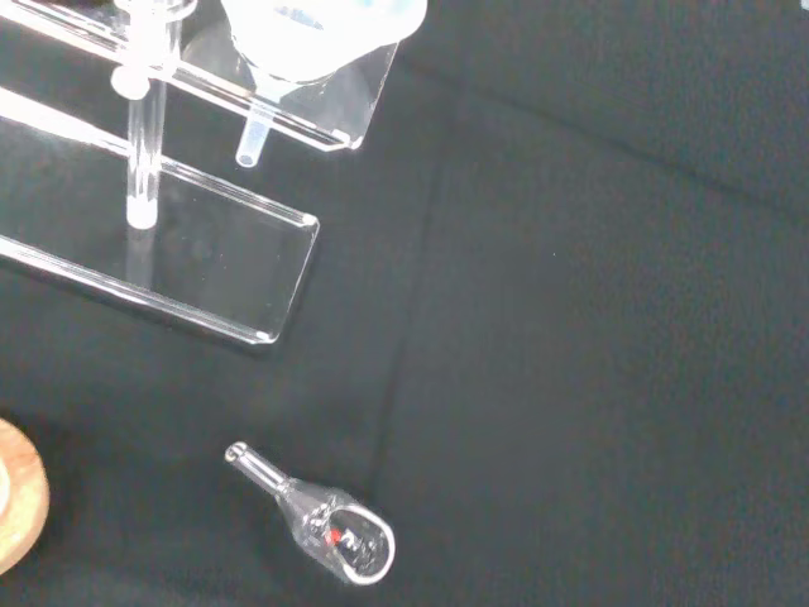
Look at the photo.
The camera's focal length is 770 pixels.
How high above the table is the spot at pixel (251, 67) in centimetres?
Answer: 18.8
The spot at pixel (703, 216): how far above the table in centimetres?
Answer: 0.0
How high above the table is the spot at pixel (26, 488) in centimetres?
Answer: 2.2
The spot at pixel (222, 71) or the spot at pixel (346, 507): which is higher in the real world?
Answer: spot at pixel (222, 71)
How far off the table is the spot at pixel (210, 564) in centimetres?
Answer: 0.0
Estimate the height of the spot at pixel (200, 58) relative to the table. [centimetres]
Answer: 18.7
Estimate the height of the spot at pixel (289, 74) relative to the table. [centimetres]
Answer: 19.4
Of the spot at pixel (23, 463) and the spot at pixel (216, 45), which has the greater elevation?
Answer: spot at pixel (216, 45)
